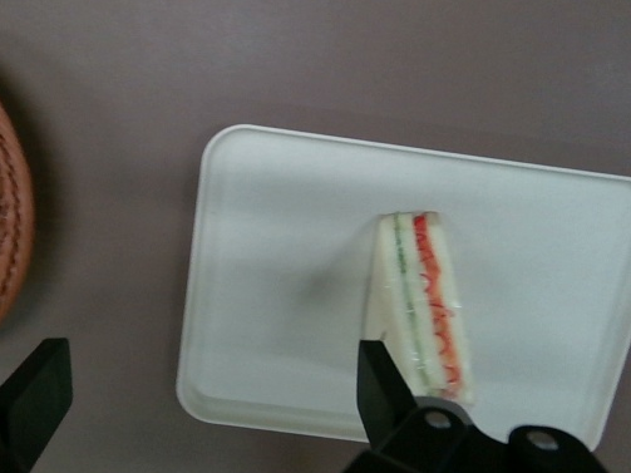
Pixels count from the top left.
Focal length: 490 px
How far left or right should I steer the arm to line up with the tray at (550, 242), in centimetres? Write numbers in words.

twenty-six centimetres right

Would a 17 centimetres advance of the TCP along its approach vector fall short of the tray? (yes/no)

yes

